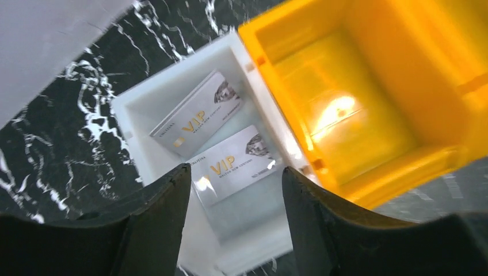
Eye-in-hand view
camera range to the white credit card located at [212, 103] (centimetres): 24.1
